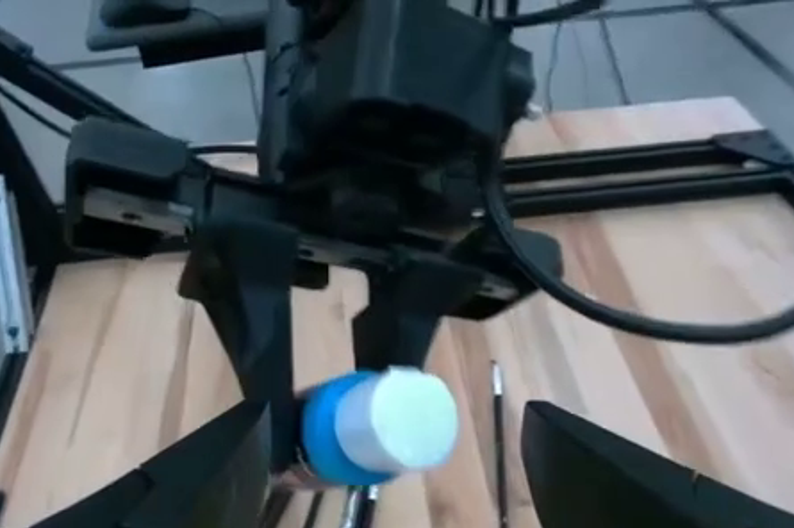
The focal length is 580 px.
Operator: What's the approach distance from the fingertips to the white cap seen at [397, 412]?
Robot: ~3.5 centimetres
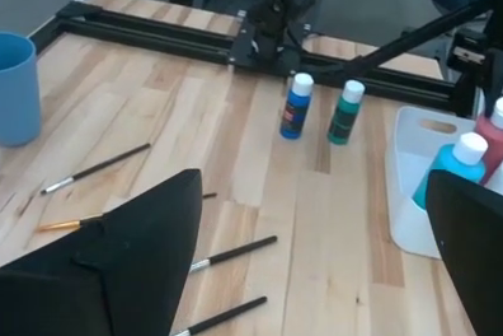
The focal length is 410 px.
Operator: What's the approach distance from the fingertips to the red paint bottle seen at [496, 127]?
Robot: ~30.7 centimetres
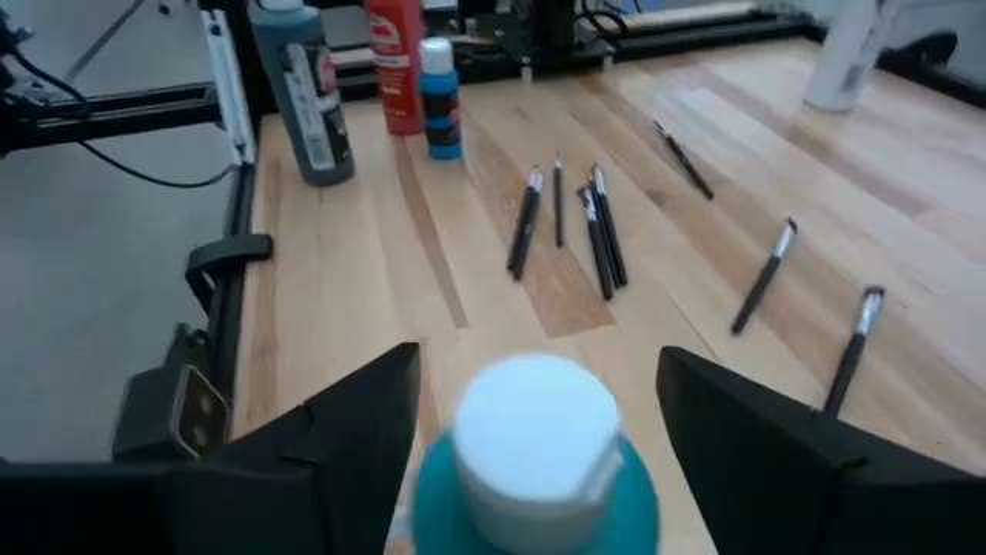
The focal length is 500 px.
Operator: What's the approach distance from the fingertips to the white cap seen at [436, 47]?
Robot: ~35.7 centimetres
